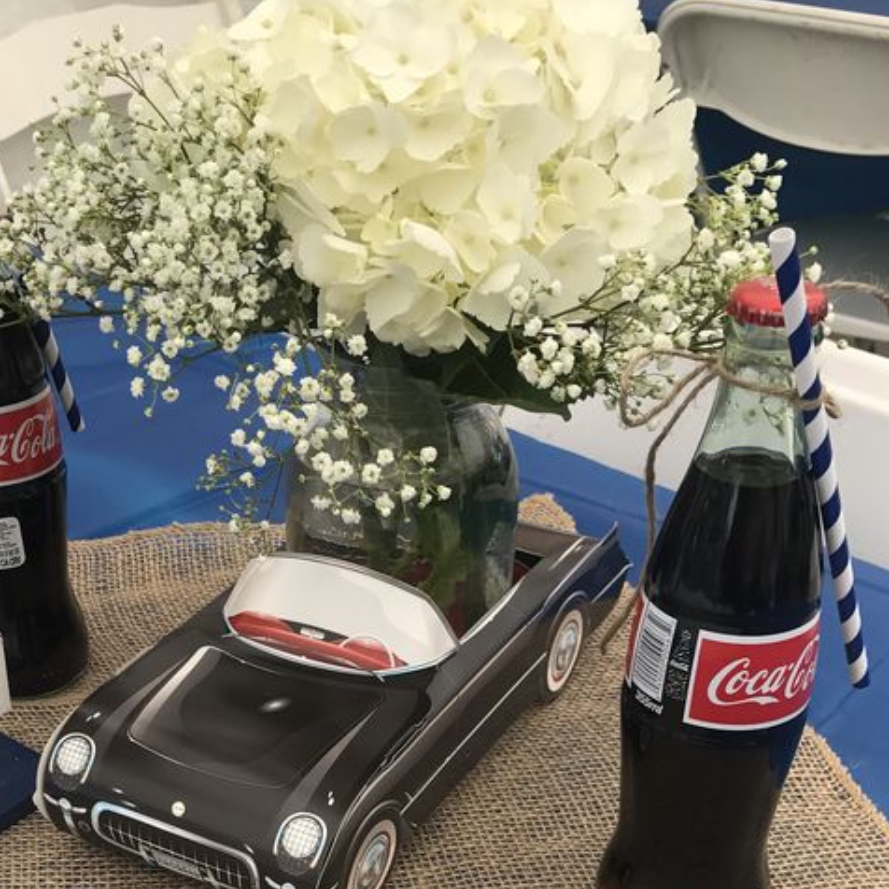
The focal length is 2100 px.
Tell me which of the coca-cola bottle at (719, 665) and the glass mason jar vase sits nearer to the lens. The coca-cola bottle is nearer the lens.
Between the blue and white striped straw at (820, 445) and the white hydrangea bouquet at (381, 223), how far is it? 16.6 centimeters or so.
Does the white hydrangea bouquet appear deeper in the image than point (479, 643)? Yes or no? No
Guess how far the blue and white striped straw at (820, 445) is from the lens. Close to 70.1 centimeters.
